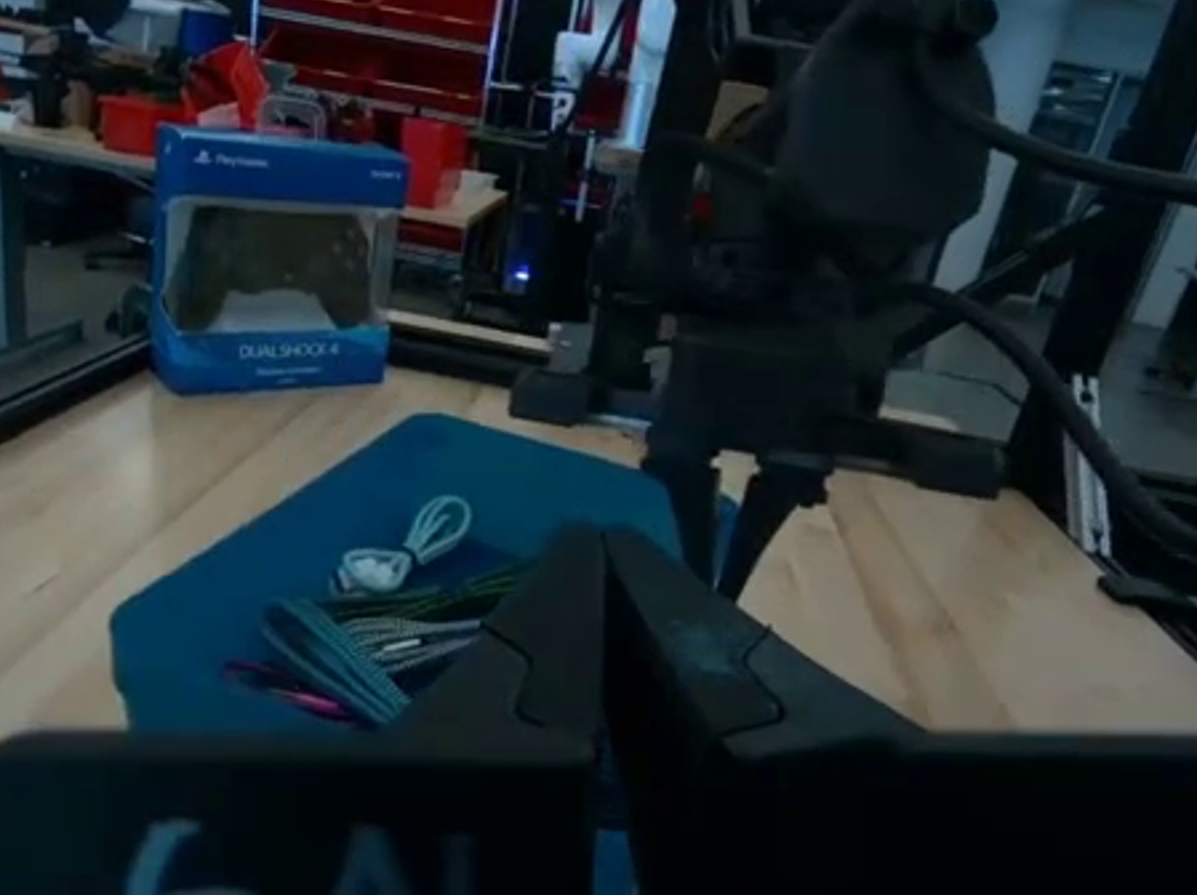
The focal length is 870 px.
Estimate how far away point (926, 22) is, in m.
0.253
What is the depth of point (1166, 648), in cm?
51.0
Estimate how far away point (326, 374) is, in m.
0.683
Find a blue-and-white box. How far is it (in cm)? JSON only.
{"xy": [275, 203], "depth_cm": 61.1}
